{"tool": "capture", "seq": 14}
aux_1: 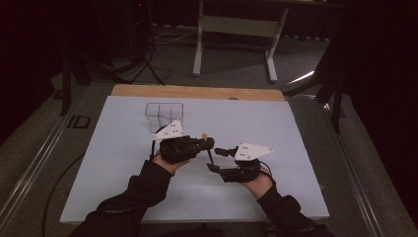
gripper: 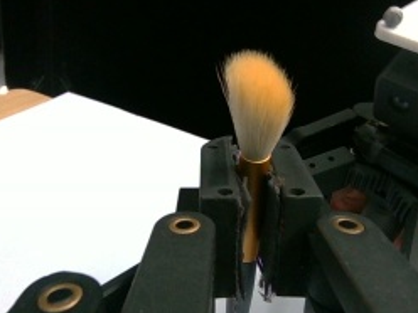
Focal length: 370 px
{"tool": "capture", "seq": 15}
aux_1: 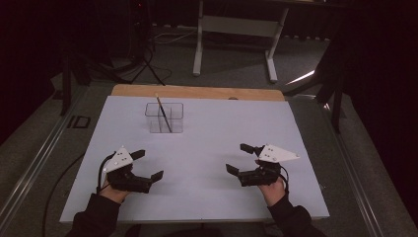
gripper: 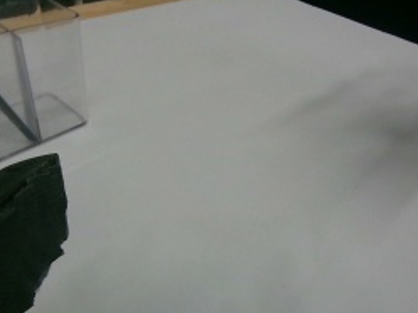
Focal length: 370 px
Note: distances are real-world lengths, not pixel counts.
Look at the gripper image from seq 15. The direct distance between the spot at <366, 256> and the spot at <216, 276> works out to 10 centimetres.
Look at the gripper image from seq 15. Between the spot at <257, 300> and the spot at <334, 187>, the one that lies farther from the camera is the spot at <334, 187>.
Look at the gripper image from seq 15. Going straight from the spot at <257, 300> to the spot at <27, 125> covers 19 centimetres.
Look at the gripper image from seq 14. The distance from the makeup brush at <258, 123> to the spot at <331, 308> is 4 centimetres.
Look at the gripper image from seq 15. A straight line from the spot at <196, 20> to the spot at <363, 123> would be 27 centimetres long.
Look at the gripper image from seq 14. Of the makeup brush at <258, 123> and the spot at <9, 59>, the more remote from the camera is the spot at <9, 59>.
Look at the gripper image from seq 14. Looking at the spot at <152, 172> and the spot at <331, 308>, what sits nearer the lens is the spot at <331, 308>.
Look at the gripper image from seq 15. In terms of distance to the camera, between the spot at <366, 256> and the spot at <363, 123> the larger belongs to the spot at <363, 123>.
